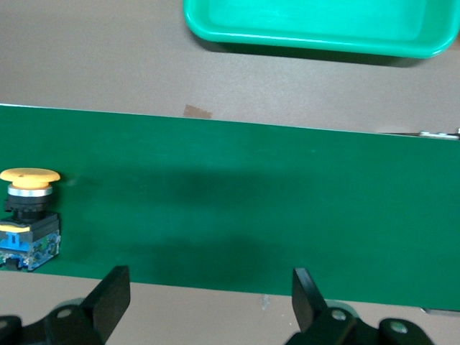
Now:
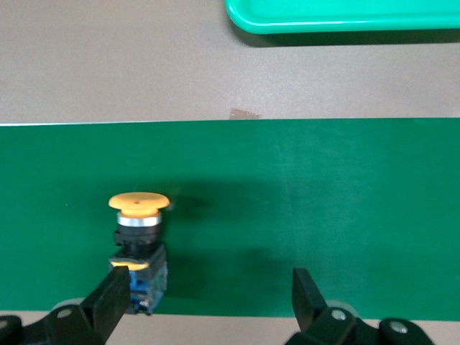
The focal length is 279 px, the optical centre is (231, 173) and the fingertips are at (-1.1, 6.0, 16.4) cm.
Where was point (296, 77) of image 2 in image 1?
[245, 82]
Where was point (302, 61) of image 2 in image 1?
[252, 68]
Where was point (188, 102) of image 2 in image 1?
[148, 95]
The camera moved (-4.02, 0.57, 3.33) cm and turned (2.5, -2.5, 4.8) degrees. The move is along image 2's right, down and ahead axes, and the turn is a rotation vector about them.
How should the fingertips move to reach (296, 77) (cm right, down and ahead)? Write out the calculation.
Same point in image 1: (245, 82)
Lens distortion: small
Corrected for the turn = (245, 82) rotated by (-2.5, 2.5, -4.8) degrees = (250, 94)
Shift in x = 250 - 296 = -46 px
Pixels from centre = 250 - 231 = 19 px
Depth = (focal length * move right - pixels from centre * move ahead) / shift = (279 * (-4.02) - 19 * 3.33) / (-46) = (-1121.58 - 63.27) / (-46) = -1184.85 / (-46) = 25.8 cm
Right of the camera = (x - centre x) * depth / focal length = (296 - 231) * 25.8 / 279 = 6.0 cm
Down from the camera = (y - centre y) * depth / focal length = (77 - 173) * 25.8 / 279 = -8.9 cm
Offset = (right, down, depth) - fingertips = (6.0, -8.9, 25.8) - (-1.1, 6.0, 16.4) = (7.1, -14.9, 9.4) cm
Is that point where the fingertips would close? no
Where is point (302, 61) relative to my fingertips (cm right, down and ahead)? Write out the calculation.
Same point in image 1: (252, 68)
Lens distortion: small
Corrected for the turn = (252, 68) rotated by (-2.5, 2.5, -4.8) degrees = (256, 79)
Shift in x = 256 - 302 = -46 px
Pixels from centre = 256 - 231 = 25 px
Depth = (focal length * move right - pixels from centre * move ahead) / shift = (279 * (-4.02) - 25 * 3.33) / (-46) = (-1121.58 - 83.25) / (-46) = -1204.83 / (-46) = 26.2 cm
Right of the camera = (x - centre x) * depth / focal length = (302 - 231) * 26.2 / 279 = 6.7 cm
Down from the camera = (y - centre y) * depth / focal length = (61 - 173) * 26.2 / 279 = -10.5 cm
Offset = (right, down, depth) - fingertips = (6.7, -10.5, 26.2) - (-1.1, 6.0, 16.4) = (7.8, -16.5, 9.8) cm
Is that point where the fingertips would close? no
